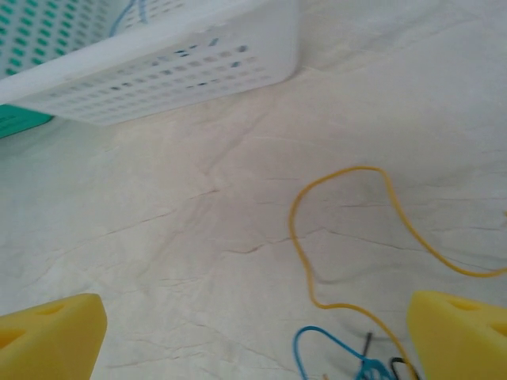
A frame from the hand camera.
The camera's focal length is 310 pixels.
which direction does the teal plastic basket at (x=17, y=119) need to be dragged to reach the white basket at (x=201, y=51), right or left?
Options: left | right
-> right
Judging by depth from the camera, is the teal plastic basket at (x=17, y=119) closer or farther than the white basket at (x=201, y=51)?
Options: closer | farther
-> farther
